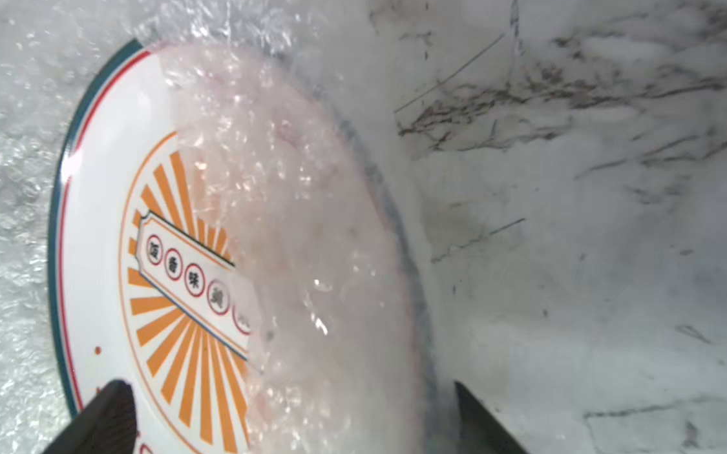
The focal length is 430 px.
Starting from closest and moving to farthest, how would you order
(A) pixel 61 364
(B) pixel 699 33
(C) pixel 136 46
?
(B) pixel 699 33 < (C) pixel 136 46 < (A) pixel 61 364

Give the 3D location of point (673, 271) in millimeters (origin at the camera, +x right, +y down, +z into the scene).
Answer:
(84, 10, 140)

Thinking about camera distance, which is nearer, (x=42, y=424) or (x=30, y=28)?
(x=30, y=28)

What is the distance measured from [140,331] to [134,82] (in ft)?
0.328

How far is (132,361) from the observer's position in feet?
0.596

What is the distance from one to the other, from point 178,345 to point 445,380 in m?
0.104

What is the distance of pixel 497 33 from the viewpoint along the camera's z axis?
0.140 metres

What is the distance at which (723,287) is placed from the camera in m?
0.139

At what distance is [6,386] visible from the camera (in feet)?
0.663

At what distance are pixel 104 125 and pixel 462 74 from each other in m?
0.147

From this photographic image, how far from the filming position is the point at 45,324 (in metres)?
0.192

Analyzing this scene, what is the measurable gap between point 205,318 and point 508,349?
11.0 cm

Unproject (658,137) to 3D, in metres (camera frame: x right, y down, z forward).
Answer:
(0.081, -0.025, 0.137)

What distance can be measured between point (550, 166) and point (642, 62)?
0.036m

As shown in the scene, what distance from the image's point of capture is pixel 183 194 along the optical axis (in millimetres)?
168

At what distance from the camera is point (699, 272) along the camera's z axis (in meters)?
0.139

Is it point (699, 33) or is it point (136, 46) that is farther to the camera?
point (136, 46)

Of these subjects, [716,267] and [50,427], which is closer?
[716,267]

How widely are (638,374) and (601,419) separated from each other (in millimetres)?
16

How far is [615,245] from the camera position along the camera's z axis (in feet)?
0.466

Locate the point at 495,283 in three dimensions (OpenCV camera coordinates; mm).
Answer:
(40, 15, 150)

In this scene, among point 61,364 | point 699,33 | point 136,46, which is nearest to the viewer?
point 699,33

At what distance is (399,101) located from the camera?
148 millimetres
